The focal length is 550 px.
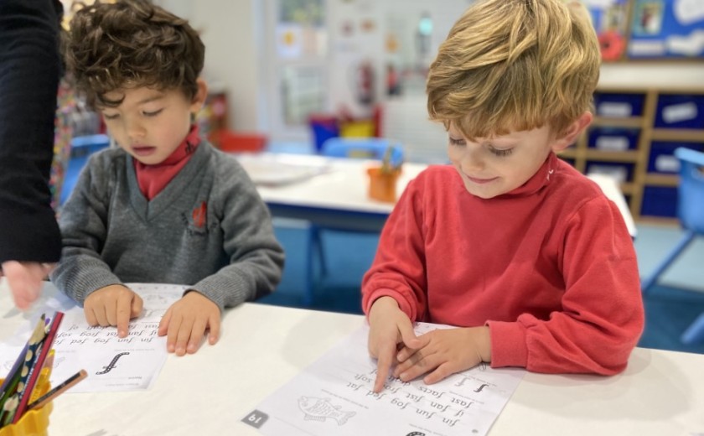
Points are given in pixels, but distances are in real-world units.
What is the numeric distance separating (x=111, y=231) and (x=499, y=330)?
2.44 feet

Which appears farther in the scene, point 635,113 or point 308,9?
point 308,9

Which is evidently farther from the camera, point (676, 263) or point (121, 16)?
point (676, 263)

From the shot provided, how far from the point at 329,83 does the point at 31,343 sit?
440cm

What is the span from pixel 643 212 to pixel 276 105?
3.11 m

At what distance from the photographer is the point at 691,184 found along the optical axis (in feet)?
7.13

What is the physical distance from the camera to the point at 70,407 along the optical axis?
2.06 feet

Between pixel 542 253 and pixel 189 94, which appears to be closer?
pixel 542 253

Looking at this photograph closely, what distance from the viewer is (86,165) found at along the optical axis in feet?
3.51

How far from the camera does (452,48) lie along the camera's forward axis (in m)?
0.74

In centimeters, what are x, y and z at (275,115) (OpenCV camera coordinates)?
(-70, -94, 502)

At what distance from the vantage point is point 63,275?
3.00 ft

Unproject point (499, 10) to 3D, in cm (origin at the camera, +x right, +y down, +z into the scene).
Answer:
(20, -28, 73)

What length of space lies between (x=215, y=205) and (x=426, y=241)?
42 cm

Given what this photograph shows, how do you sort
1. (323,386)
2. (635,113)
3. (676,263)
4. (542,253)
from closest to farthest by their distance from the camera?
(323,386), (542,253), (676,263), (635,113)

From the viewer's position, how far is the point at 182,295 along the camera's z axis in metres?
0.90

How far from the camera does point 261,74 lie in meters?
4.86

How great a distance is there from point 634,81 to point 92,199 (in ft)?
12.1

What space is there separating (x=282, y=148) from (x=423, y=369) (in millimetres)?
4454

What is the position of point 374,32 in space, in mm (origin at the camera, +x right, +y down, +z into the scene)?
(181, -1510, 4453)

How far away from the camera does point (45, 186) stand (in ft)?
2.69

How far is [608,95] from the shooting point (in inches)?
137

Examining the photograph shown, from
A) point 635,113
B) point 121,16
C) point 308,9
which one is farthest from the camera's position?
point 308,9
